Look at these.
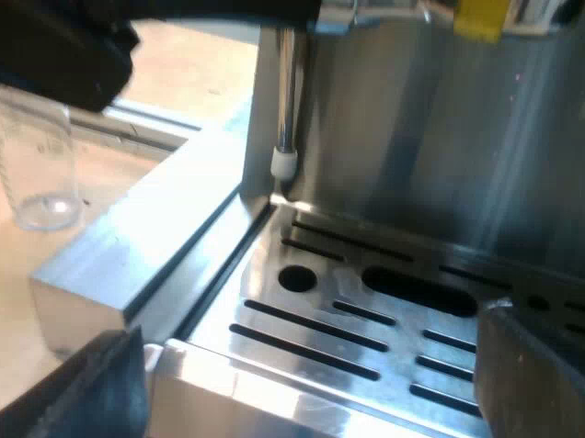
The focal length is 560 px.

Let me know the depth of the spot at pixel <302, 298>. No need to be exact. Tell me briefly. 10 inches.
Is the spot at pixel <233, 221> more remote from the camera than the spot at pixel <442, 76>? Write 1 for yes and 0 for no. 1
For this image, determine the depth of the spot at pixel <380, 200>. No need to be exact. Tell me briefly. About 12 inches.
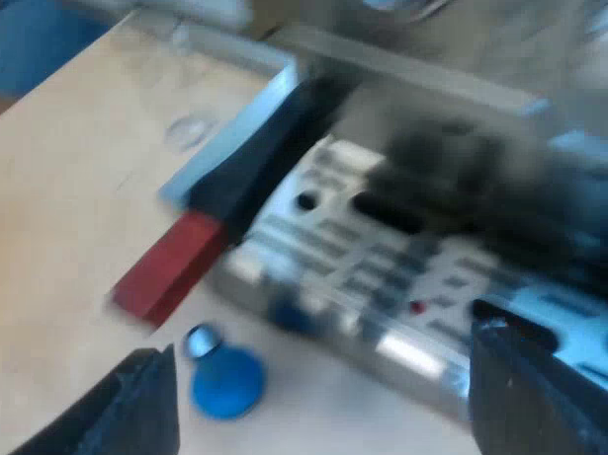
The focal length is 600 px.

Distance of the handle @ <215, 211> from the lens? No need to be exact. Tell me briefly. 10 inches, roughly.
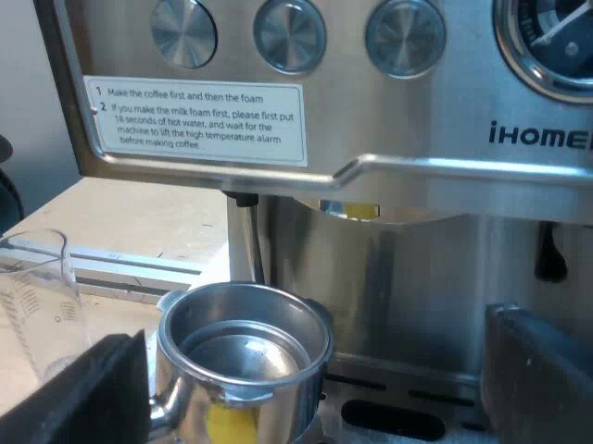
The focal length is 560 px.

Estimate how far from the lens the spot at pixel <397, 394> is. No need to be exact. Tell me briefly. Approximately 13 inches.
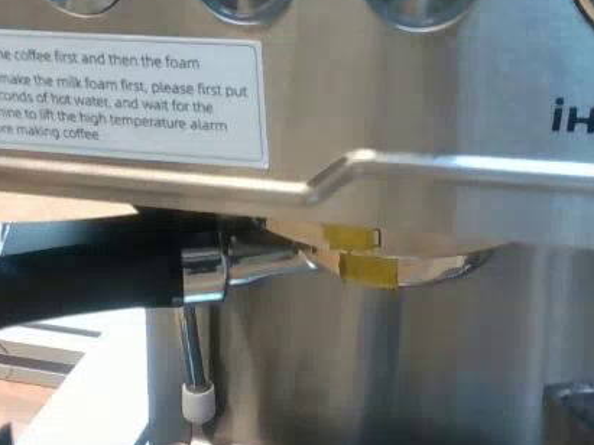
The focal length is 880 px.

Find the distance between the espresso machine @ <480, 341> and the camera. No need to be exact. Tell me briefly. Looks like 12 inches.
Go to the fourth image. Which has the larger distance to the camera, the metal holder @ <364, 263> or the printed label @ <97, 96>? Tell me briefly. The metal holder is the more distant one.
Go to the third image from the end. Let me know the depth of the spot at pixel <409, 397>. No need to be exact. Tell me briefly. Depth: 16 inches.
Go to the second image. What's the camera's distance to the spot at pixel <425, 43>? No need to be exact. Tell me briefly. I'd estimate 8 inches.
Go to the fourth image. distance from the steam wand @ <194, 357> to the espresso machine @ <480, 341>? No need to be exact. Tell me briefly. About 4 inches, straight-line.
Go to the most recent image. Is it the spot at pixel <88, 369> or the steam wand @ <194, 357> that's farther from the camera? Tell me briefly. Looks like the spot at pixel <88, 369>.
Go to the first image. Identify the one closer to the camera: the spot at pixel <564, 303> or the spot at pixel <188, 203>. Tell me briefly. I'd say the spot at pixel <564, 303>.
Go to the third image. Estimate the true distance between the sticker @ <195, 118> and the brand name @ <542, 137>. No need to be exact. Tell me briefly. Estimated: 4 inches.
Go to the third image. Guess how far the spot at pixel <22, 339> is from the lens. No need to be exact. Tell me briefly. The depth is 15 inches.
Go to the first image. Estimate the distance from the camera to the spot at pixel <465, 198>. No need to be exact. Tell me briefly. 11 inches or so.
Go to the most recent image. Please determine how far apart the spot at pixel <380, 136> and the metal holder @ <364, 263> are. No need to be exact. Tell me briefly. Looks like 2 inches.
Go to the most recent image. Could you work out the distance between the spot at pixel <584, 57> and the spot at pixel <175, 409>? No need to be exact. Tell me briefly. Approximately 10 inches.
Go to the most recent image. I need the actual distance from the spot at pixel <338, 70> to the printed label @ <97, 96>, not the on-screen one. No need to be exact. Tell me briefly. That's roughly 2 inches.
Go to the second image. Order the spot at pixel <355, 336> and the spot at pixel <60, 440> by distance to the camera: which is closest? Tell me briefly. The spot at pixel <60, 440> is in front.
